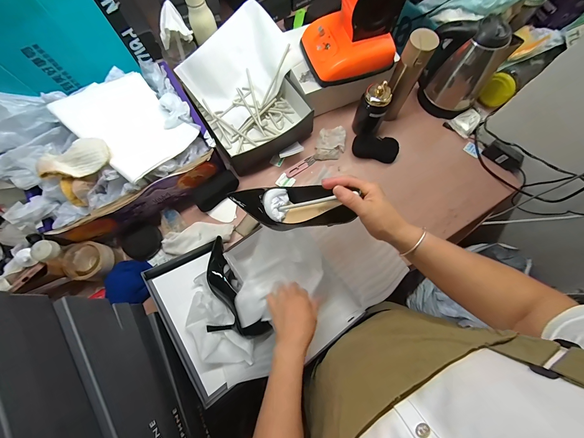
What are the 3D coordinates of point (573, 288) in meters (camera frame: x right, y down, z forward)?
(0.887, 0.218, 0.803)

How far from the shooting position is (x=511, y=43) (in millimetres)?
613

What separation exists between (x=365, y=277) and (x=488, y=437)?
335 mm

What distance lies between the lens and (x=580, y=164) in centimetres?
58.8

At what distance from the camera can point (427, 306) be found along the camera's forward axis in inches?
28.44

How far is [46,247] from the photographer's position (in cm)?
48.5

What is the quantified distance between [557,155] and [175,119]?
92.4cm

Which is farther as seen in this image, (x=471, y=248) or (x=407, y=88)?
(x=471, y=248)

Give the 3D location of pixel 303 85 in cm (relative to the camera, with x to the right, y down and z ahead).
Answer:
(3.1, -35.8, 68.2)

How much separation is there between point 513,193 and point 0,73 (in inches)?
48.38

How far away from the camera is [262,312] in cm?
50.9

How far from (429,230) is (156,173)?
0.704m

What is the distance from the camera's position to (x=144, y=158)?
1.829ft

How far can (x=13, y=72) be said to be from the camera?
0.512 m

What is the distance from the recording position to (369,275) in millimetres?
509

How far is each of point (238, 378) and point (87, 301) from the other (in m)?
0.314

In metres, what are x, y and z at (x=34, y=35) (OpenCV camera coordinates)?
(-0.489, -0.349, 0.485)

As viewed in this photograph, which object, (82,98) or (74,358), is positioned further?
(82,98)

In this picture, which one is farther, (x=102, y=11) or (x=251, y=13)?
(x=251, y=13)

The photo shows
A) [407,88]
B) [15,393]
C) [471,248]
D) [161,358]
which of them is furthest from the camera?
[471,248]

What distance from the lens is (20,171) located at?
0.532 m

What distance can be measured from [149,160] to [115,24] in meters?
0.292

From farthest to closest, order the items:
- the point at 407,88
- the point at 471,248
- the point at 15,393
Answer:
the point at 471,248, the point at 407,88, the point at 15,393
